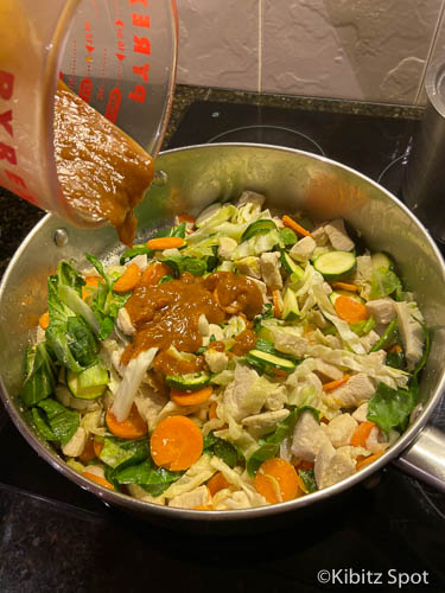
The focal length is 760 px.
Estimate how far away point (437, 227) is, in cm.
60.4
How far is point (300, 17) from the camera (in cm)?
66.0
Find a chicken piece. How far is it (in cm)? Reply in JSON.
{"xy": [409, 335], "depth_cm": 51.8}
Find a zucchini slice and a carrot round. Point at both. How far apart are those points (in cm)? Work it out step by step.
Zucchini slice: pixel (272, 361), depth ≈ 50.0 cm
Carrot round: pixel (176, 444), depth ≈ 48.8 cm
Difference in the image plane ≈ 8.1 cm
Depth difference = 50.0 - 48.8 = 1.2 cm
Distance = √(difference in the image plane² + depth difference²) = √(8.1² + 1.2²) = 8.2 cm
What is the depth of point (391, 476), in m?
0.500
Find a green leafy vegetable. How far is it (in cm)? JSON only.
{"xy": [277, 439], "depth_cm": 48.1}
